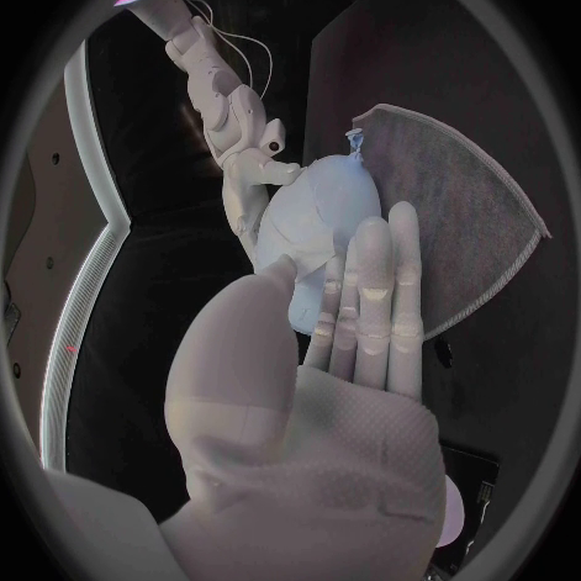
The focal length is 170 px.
Prompt: The surface at <423, 205> from the balloon at <320, 216>, distance? (in centimetres) Digits only.
Response: 10.5

Prompt: How far from the camera would you say the balloon at <320, 216> is? (in centimetres) Digits only.
Response: 13.9

Prompt: So how far is the surface at <438, 306> from the surface at <323, 193>? (in centimetres) Digits only.
Response: 13.4

Prompt: I'd like the distance from the camera to the surface at <323, 193>. (in centimetres) Digits only.
Response: 14.0

Prompt: Can you tell if the surface at <286, 172> is closer to the camera than the surface at <239, 270>? Write 1 for yes and 0 for no.
Response: 1

Prompt: distance from camera to the surface at <438, 306>? (in centimetres) Digits only.
Response: 11.5

Prompt: Estimate the true distance between the surface at <438, 290> and the surface at <273, 177>. (in centimetres) Digits only.
Response: 20.3

